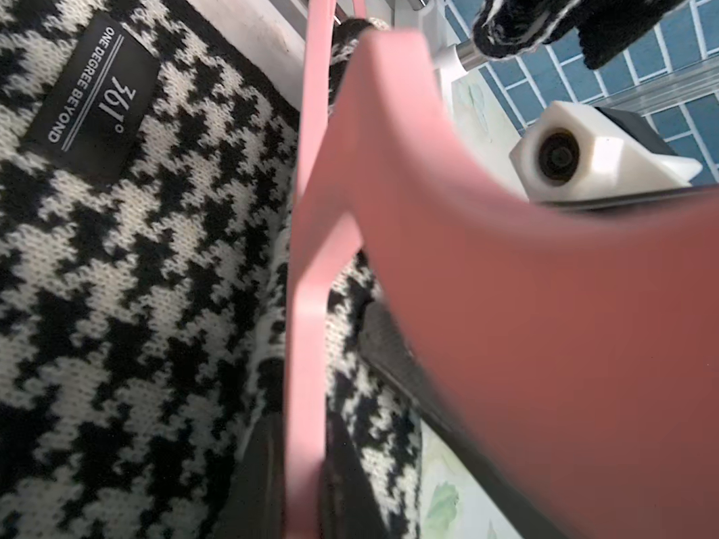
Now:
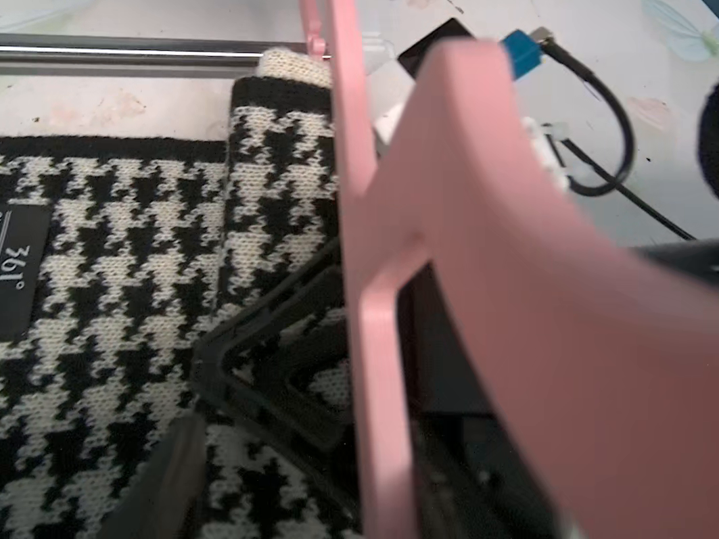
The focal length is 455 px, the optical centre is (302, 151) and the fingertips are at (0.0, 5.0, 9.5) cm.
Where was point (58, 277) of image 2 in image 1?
[152, 145]
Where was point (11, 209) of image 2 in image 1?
[124, 35]
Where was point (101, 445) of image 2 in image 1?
[159, 356]
